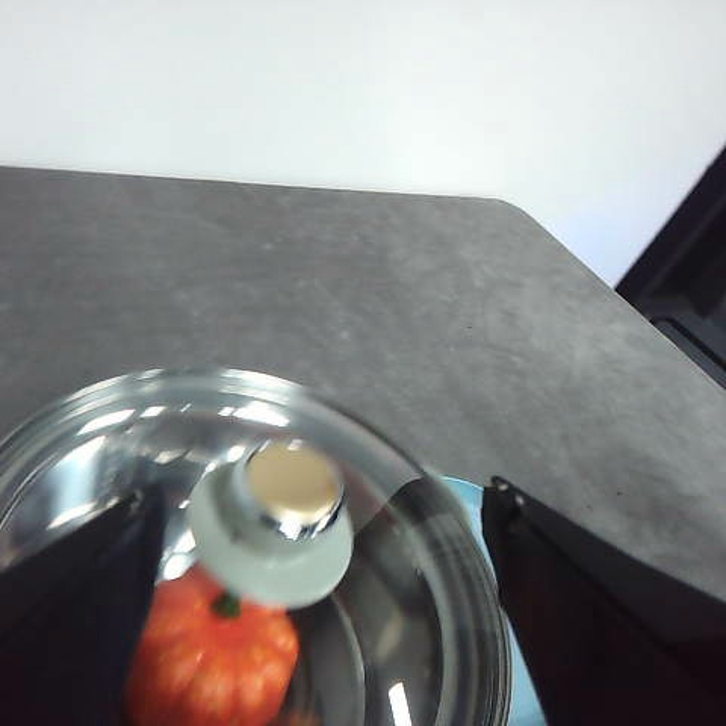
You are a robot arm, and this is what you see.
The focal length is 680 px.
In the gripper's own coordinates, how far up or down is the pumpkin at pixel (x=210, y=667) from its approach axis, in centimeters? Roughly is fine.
15 cm down
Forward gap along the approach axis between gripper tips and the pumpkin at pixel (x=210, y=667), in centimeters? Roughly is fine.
12 cm
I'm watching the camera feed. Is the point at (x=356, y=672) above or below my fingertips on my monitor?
Below
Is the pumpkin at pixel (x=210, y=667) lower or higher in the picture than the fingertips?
Lower
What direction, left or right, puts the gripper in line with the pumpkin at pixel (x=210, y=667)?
Left
